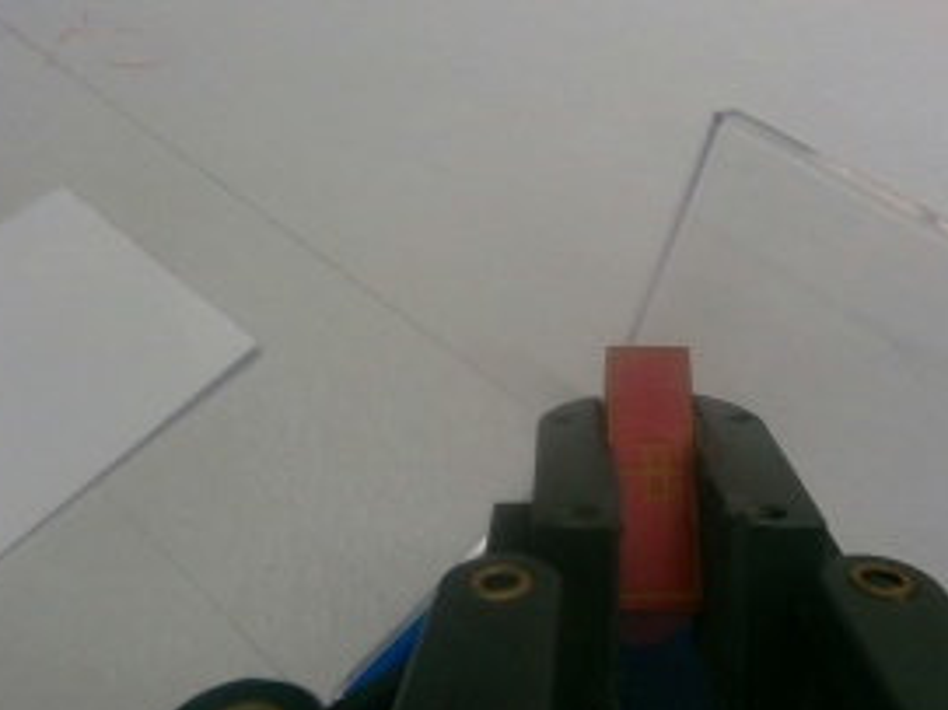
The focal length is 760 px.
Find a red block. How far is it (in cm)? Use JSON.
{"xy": [652, 480], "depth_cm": 9.4}
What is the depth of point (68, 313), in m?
0.23
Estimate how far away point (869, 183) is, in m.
0.26
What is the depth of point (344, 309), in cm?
22.9
